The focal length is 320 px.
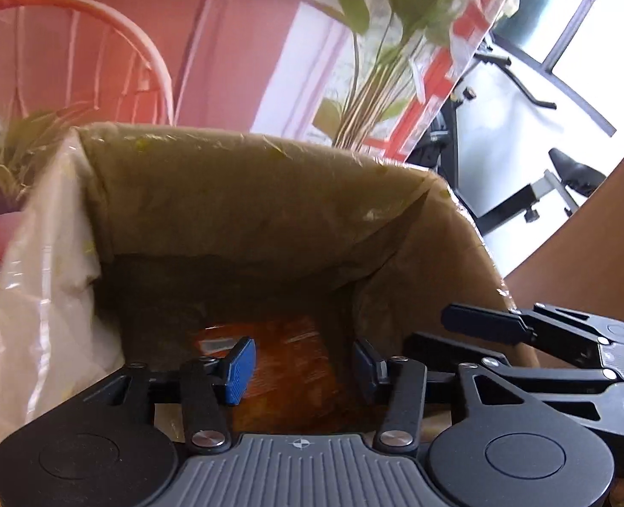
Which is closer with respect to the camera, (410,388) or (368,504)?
(368,504)

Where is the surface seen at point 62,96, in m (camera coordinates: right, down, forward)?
(-0.241, -0.157, 0.210)

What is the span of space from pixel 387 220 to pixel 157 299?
0.222 metres

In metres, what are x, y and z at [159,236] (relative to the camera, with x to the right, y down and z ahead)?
(-0.114, -0.014, 0.220)

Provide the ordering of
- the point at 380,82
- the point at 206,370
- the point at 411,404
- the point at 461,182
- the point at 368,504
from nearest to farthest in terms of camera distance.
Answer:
the point at 368,504 < the point at 411,404 < the point at 206,370 < the point at 380,82 < the point at 461,182

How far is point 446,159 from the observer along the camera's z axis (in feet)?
3.777

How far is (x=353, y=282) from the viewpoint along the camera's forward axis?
33.4 centimetres

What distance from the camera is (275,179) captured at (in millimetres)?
216

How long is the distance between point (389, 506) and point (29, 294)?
13.4 centimetres

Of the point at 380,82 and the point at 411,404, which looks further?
the point at 380,82

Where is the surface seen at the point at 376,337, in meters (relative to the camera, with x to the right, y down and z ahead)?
(0.065, 0.084, 0.308)

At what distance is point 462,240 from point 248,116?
298mm

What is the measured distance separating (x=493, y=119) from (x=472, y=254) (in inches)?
51.41

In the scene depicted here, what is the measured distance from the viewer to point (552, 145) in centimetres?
90.1

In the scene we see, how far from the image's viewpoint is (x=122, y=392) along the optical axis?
75 mm

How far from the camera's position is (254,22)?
10.68 inches

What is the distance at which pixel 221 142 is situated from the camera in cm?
19.0

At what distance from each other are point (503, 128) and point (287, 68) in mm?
1202

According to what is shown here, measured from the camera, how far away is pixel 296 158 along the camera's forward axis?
21.4cm

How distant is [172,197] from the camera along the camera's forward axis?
0.201 m

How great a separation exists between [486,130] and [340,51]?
1.167 m

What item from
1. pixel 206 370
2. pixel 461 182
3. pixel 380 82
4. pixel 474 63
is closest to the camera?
pixel 206 370
